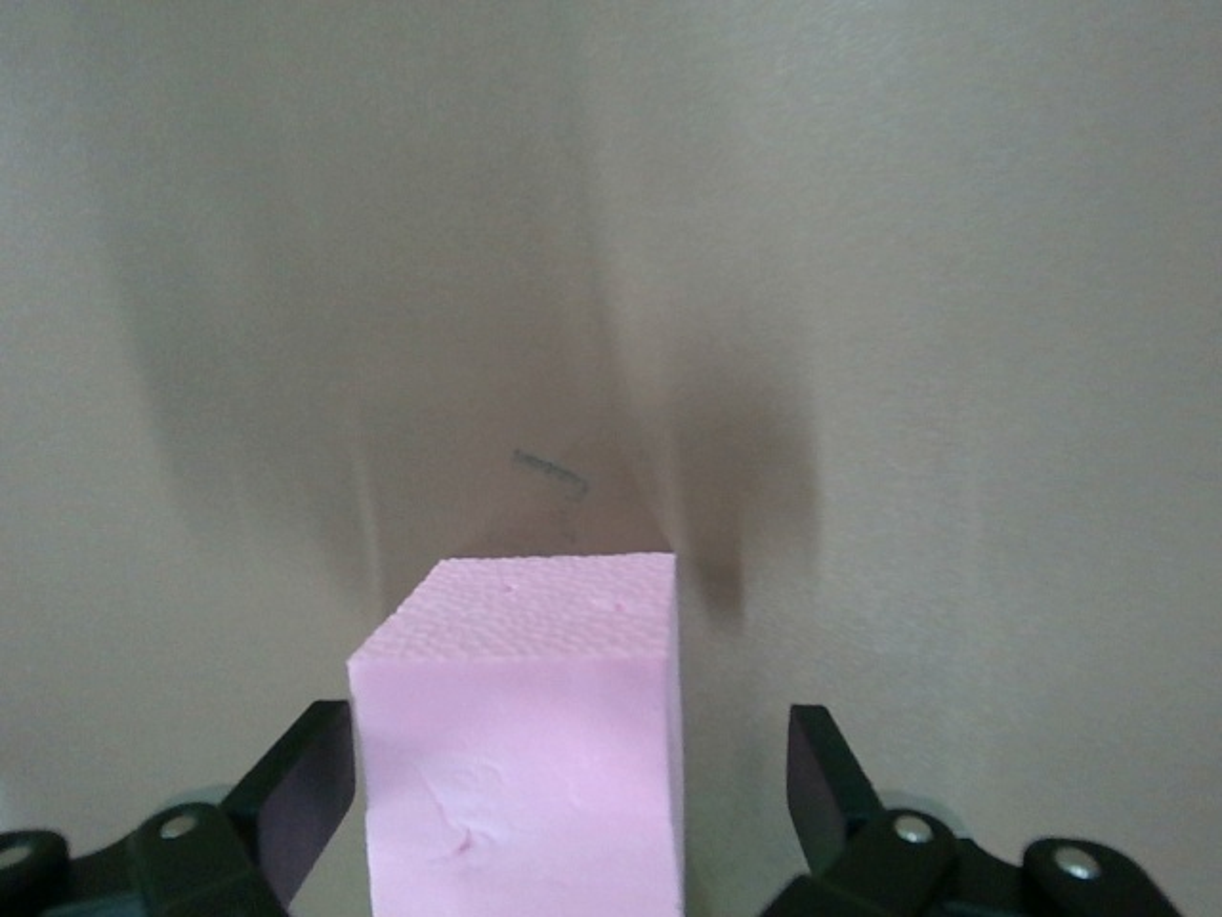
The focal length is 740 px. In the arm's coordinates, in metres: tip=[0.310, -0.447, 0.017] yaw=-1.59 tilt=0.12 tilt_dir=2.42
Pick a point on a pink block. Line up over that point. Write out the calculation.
Pink block: pixel (520, 746)
Going straight down, the gripper lands at: (570, 746)
Offset right in the picture ≈ -0.003 m
Offset up in the picture ≈ 0.022 m
Picture right, in the arm's axes = (cos(yaw), sin(yaw)) = (cos(-1.59), sin(-1.59)) = (-0.019, -1.000)
Picture up, in the arm's axes = (-sin(yaw), cos(yaw)) = (1.000, -0.019)
Move = offset right × picture right + offset up × picture up = -0.003 × (-0.019, -1.000) + 0.022 × (1.000, -0.019) = (0.022, 0.003) m
New position = tip + move = (0.310, -0.447) + (0.022, 0.003) = (0.332, -0.444) m
Length of the move = √(0.022² + 0.003²) = 0.022 m
Already lined up (within 0.02 m)? 0.022 ≥ 0.02, so no
